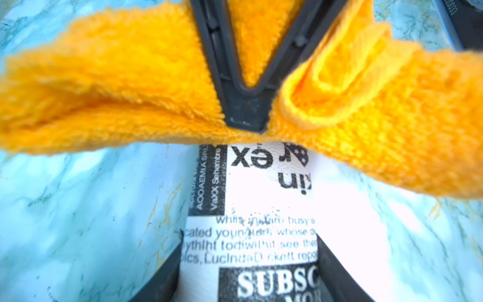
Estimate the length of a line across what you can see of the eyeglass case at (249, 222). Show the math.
Physical span ≈ 5.4 cm
Opposite edges: (187, 222), (316, 222)
Apparent span = 316 − 187 = 129 px
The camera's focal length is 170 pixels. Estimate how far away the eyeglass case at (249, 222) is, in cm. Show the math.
Distance from the camera = focal length × physical span / apparent span = 170 × 5.4 / 129 = 7.1 cm
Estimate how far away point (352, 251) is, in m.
0.105
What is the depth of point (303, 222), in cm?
7.0
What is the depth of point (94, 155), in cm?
13.5
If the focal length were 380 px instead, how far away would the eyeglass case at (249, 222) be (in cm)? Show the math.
Distance from the camera = focal length × physical span / apparent span = 380 × 5.4 / 129 = 15.9 cm
